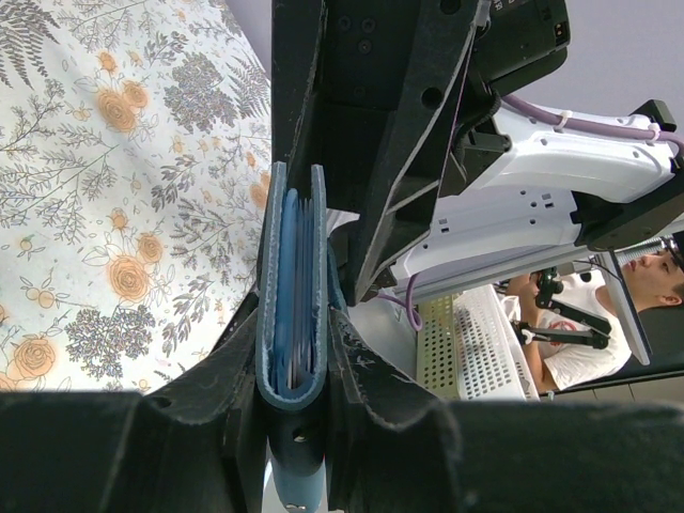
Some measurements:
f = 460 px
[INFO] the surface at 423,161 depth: 197 mm
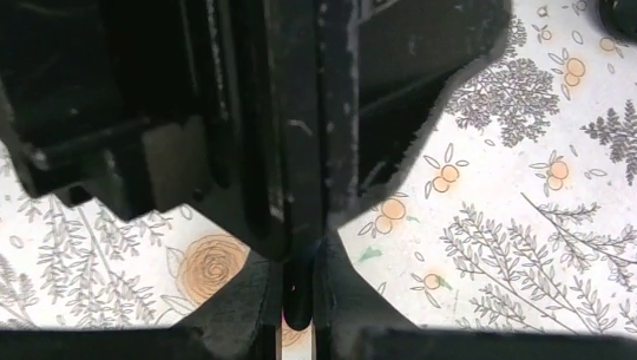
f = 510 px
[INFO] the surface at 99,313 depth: 259 mm
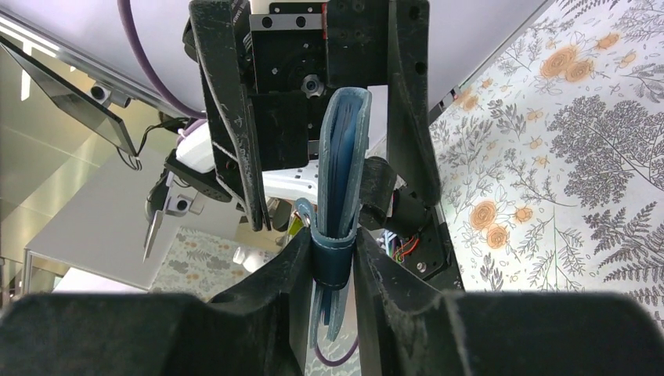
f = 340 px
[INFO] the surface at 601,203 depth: 311 mm
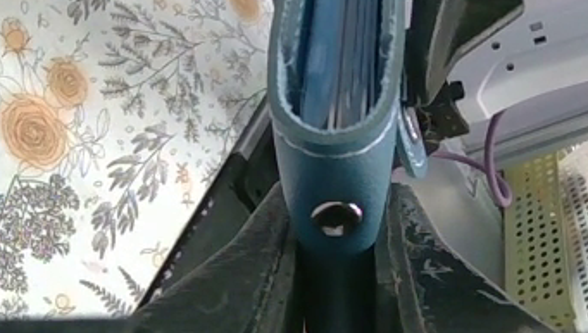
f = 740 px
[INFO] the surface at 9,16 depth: 415 mm
